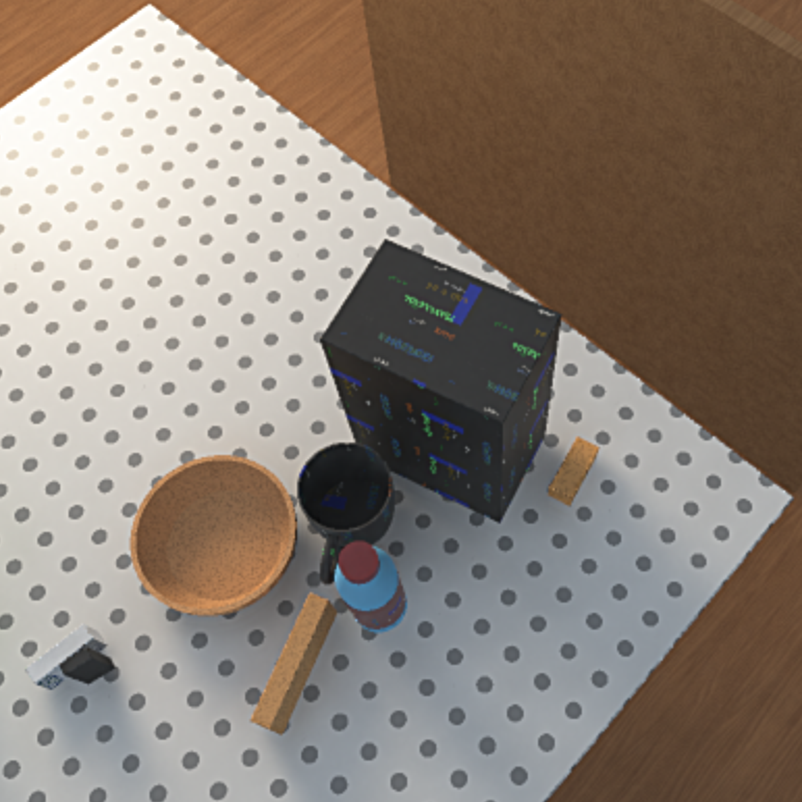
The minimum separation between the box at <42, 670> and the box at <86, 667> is 0.007 m.
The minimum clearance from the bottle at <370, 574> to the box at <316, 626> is 0.013 m.
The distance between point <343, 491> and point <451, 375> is 0.257 m.
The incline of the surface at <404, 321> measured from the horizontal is 0°.
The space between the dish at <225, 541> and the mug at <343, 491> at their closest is 0.010 m.
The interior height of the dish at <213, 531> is 0.038 m.
